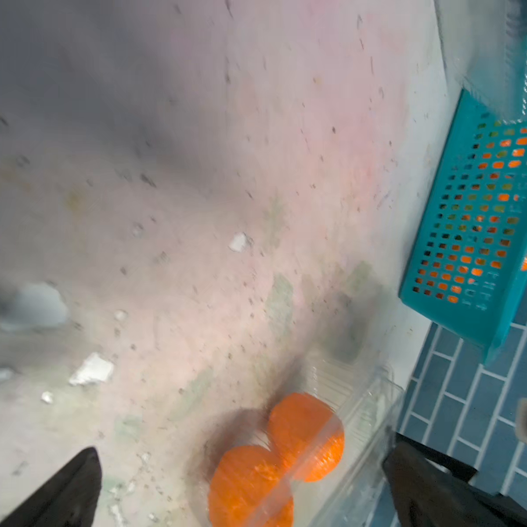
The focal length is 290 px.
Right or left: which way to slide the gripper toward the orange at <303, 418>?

Right.

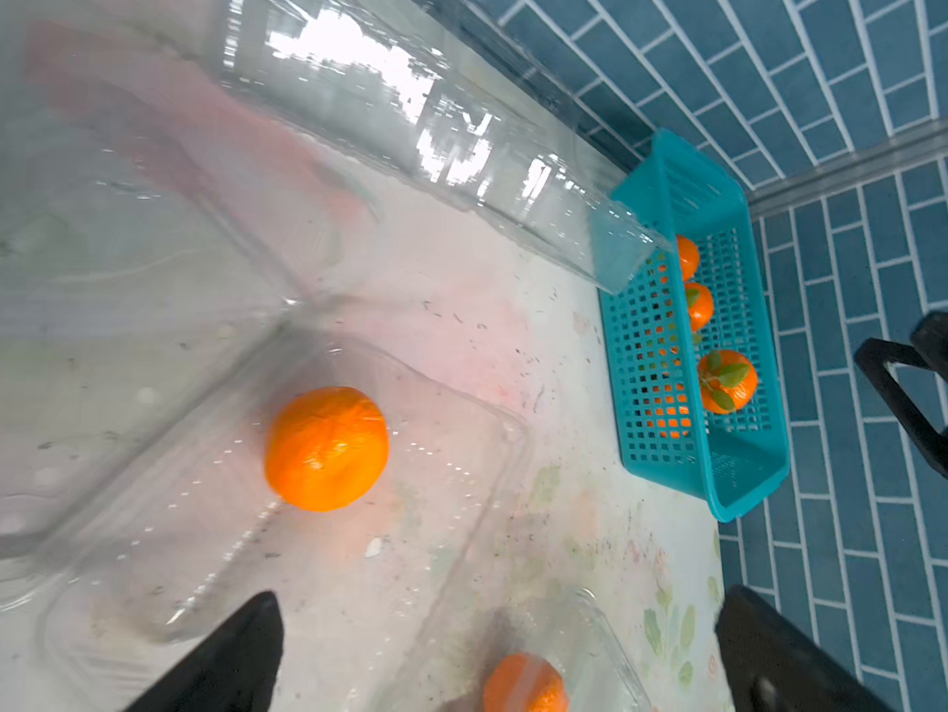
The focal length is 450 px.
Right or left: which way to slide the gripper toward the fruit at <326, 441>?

Left.

